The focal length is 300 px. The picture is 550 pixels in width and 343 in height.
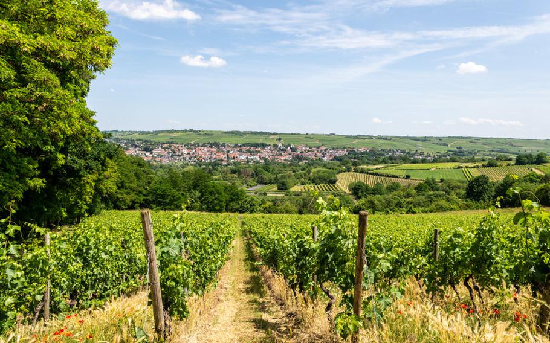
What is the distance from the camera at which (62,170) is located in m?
15.2

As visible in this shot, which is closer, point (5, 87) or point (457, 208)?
point (5, 87)

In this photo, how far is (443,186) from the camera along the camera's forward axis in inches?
2926

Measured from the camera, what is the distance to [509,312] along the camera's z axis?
5.40 metres

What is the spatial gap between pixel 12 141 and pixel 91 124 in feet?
14.1

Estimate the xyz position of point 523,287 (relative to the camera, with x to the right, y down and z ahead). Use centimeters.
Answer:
(535, 250, 650)

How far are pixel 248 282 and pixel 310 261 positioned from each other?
6.23 m

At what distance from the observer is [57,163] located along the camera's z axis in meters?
12.8

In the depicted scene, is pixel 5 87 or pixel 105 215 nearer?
pixel 5 87

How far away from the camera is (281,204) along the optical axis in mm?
66938

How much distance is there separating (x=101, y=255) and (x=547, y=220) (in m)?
8.88

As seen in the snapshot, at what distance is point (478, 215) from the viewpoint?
1330 inches

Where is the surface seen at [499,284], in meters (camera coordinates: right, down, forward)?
(4.34, 2.19, 5.84)

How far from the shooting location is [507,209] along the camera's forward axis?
1585 inches

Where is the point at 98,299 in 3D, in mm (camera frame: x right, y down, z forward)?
(-4716, 3421, 8078)

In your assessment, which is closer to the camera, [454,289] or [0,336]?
[0,336]

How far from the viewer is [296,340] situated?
5.43 meters

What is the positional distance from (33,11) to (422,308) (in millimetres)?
14351

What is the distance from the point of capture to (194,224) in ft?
40.8

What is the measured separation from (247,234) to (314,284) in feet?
78.2

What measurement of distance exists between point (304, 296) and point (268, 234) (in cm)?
761

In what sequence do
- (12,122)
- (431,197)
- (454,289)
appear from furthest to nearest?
(431,197) → (12,122) → (454,289)

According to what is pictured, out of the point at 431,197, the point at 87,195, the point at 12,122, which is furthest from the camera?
the point at 431,197
